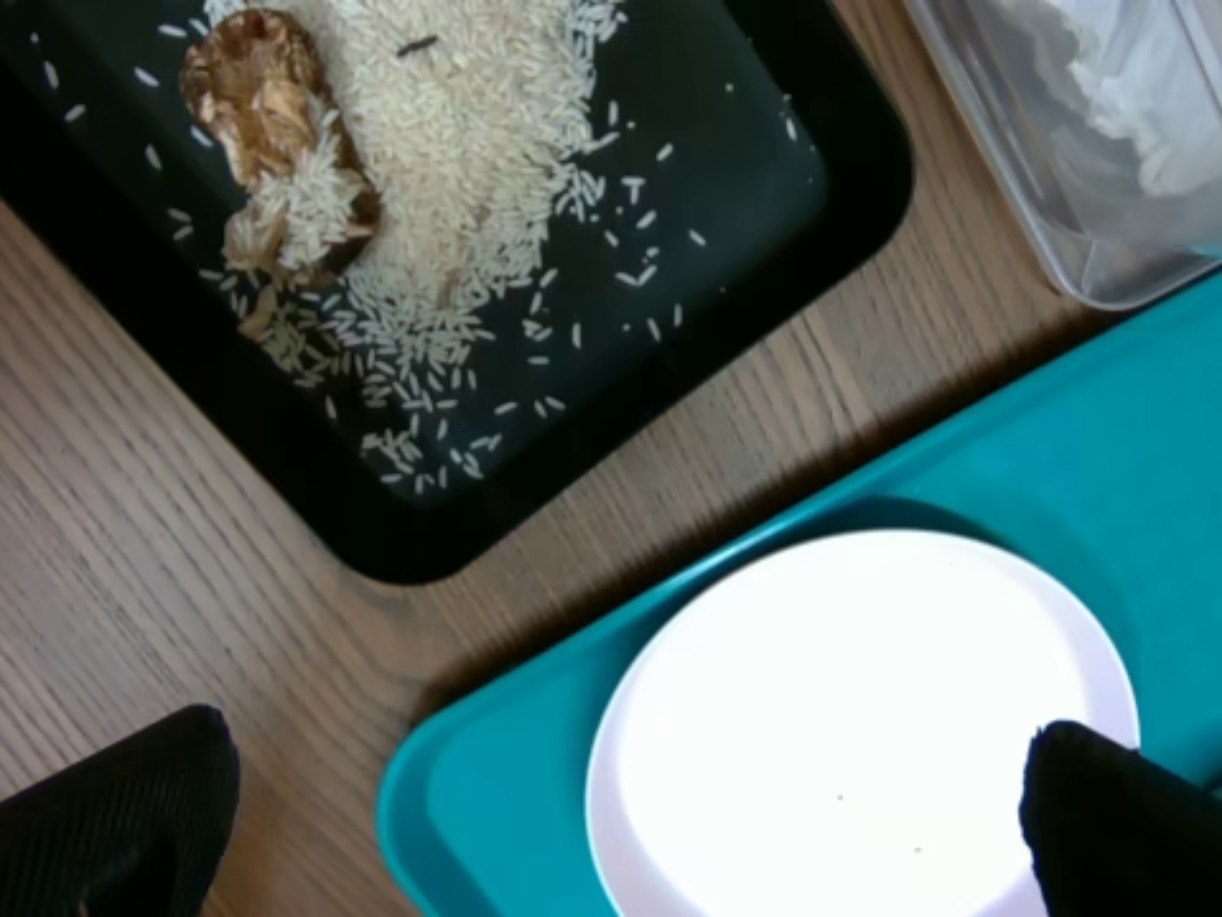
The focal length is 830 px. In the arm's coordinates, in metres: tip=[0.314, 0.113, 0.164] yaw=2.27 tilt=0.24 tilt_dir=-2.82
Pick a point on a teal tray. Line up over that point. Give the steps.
Teal tray: pixel (1205, 467)
Where the gripper would land: (584, 449)
Error right in the image: about 0.208 m
Error up in the image: about -0.010 m
Image right, in the arm's axes = (cos(yaw), sin(yaw)) = (cos(2.27), sin(2.27)) = (-0.644, 0.765)
Image up, in the arm's axes = (-sin(yaw), cos(yaw)) = (-0.765, -0.644)
Move = error right * image right + error up * image up = 0.208 * (-0.644, 0.765) + (-0.010) * (-0.765, -0.644) = (-0.126, 0.166) m
Target = tip + move = (0.314, 0.113) + (-0.126, 0.166) = (0.188, 0.279) m
Distance to move = sqrt((-0.126)^2 + 0.166^2) = 0.208 m
Lined up before the move (within 0.02 m)? 0.208 >= 0.02, so no
